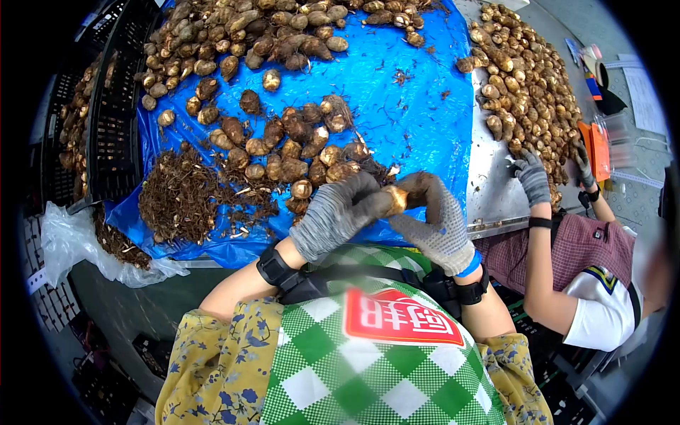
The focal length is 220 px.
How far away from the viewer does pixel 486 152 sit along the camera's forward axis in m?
0.443

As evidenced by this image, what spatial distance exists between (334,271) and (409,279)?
4.29 inches

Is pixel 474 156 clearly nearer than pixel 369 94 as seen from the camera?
No

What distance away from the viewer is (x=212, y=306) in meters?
0.232

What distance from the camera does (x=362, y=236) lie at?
16.74 inches

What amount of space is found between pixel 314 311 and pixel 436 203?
0.175m

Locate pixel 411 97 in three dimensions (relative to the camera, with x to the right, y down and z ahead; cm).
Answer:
(13.6, -25.4, 40.2)

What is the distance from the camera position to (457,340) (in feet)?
0.557

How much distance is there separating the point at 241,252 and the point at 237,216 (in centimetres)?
7.5

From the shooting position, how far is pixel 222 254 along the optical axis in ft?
1.316

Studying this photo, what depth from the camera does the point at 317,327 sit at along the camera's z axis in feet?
0.579

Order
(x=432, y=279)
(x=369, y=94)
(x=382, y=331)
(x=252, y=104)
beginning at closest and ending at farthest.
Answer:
(x=382, y=331), (x=432, y=279), (x=252, y=104), (x=369, y=94)

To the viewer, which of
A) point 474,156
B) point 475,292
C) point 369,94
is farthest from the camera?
point 474,156

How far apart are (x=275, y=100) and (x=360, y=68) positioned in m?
0.191

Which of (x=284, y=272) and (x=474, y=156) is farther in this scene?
(x=474, y=156)

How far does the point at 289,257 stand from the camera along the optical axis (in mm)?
240

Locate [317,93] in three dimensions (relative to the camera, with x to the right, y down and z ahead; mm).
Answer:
(-62, -248, 387)

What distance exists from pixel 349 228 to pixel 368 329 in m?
0.110

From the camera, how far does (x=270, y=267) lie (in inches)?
9.42

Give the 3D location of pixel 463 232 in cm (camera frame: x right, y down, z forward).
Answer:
(14.0, 2.0, 23.7)

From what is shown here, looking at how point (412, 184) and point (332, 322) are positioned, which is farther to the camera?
point (412, 184)

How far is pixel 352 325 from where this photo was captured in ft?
0.598

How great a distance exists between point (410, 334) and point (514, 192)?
543 millimetres
